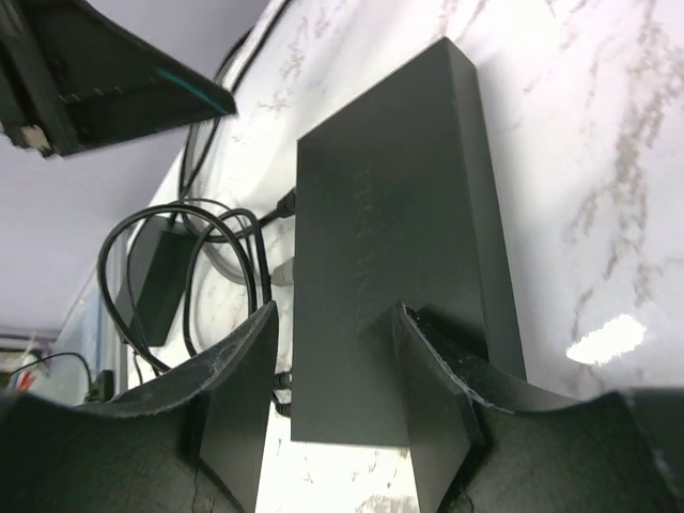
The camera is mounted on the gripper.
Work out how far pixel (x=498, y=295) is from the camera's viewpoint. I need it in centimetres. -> About 14 centimetres.
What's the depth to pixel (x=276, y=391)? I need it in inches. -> About 9 inches.
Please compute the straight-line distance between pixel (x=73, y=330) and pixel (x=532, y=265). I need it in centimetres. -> About 69 centimetres.
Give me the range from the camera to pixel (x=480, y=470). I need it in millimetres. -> About 61 millimetres.
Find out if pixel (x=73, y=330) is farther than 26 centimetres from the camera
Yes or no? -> Yes.
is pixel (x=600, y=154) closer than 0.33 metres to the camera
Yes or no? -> Yes.
